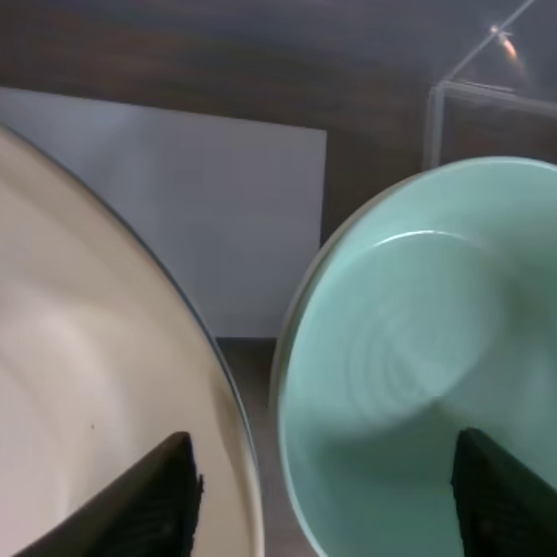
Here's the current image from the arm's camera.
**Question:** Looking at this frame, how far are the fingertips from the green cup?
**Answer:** about 107 mm

